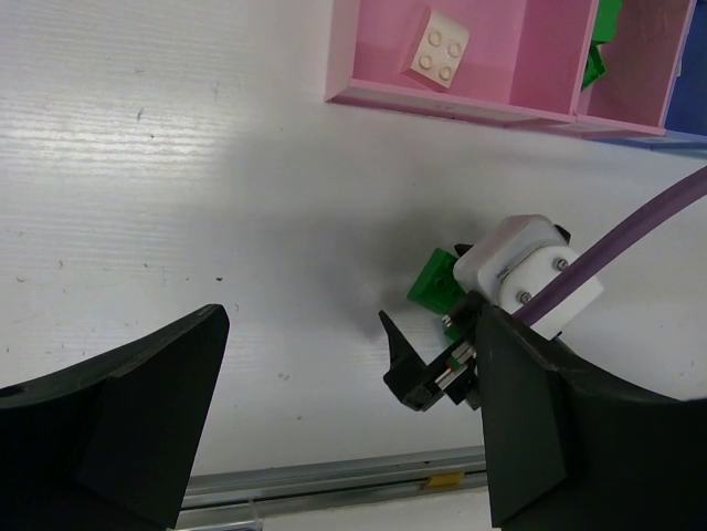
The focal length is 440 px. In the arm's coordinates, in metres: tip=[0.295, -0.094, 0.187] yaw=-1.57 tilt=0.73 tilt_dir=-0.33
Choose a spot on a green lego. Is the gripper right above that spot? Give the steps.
Green lego: at (435, 290)
Where the gripper would land: (279, 245)
Offset right in the picture ≈ 0.117 m
Offset up in the picture ≈ -0.036 m
Picture right, in the arm's axes = (cos(yaw), sin(yaw)) = (cos(-1.57), sin(-1.57)) = (0.001, -1.000)
Picture up, in the arm's axes = (-sin(yaw), cos(yaw)) = (1.000, 0.001)
Move = offset right × picture right + offset up × picture up = 0.117 × (0.001, -1.000) + (-0.036) × (1.000, 0.001) = (-0.036, -0.117) m
Goal = tip + move = (0.295, -0.094) + (-0.036, -0.117) = (0.259, -0.211) m
Length of the move = √((-0.036)² + (-0.117)²) = 0.122 m
Lined up (within 0.02 m)? 0.122 ≥ 0.02, so no
